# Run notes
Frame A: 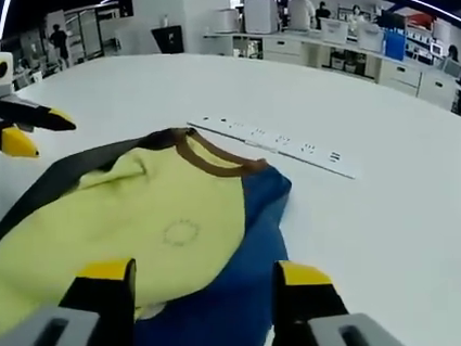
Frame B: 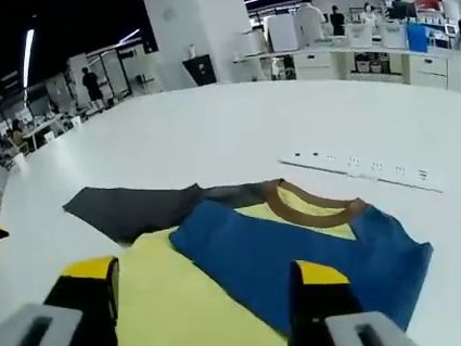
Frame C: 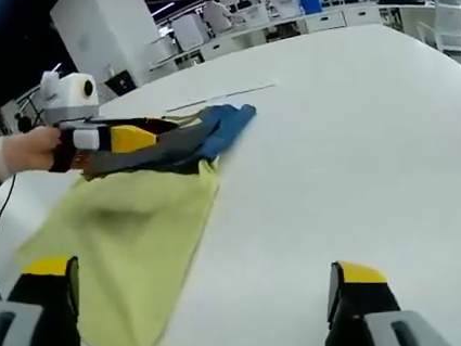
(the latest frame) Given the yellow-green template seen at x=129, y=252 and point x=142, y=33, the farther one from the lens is point x=142, y=33.
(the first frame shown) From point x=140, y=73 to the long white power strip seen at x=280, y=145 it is 69.7 centimeters.
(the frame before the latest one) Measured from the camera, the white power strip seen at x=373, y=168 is 31.8 centimeters away.
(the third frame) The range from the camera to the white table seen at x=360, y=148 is 20.8 centimeters.
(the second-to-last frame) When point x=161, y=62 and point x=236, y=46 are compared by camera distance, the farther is point x=161, y=62.
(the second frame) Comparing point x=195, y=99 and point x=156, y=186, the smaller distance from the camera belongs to point x=156, y=186.
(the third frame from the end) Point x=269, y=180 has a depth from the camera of 25.7 centimeters.
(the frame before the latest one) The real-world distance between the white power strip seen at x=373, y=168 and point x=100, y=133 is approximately 102.4 centimeters.
